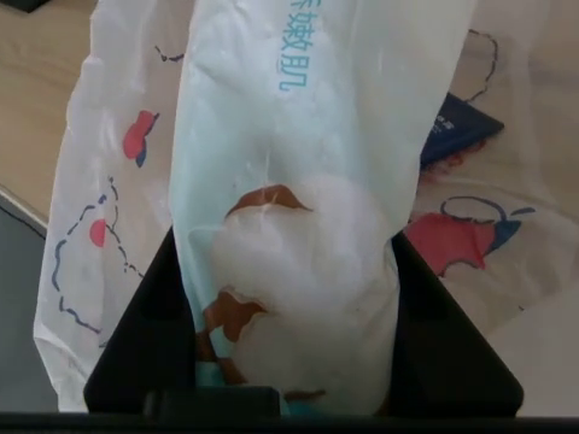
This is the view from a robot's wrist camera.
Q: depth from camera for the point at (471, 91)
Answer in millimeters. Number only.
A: 274
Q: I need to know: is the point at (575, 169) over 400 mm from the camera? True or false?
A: False
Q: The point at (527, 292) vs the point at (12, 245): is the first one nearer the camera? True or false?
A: True
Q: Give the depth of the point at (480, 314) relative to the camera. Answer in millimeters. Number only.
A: 192
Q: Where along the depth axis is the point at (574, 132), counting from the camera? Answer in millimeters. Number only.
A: 232
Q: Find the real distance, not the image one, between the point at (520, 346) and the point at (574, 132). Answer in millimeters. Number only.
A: 129
